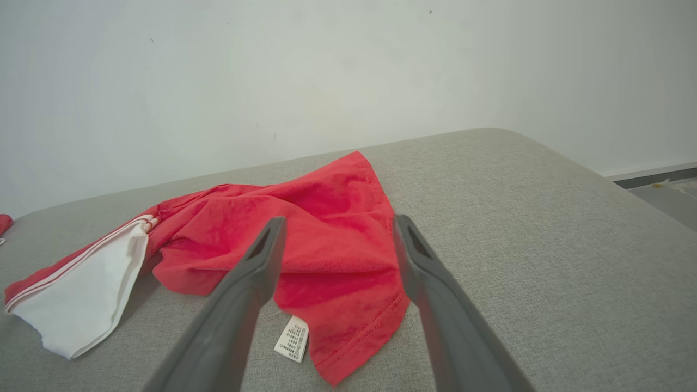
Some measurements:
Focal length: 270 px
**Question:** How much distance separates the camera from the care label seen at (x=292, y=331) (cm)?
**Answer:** 20.6 cm.

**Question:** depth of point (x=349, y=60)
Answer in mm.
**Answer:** 576 mm.

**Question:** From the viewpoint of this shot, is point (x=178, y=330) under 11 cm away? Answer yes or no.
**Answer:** No.

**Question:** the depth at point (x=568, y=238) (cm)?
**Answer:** 24.4 cm.

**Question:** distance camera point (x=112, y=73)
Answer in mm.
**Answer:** 558 mm.

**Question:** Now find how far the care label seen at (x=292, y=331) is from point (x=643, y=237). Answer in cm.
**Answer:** 32.9 cm.

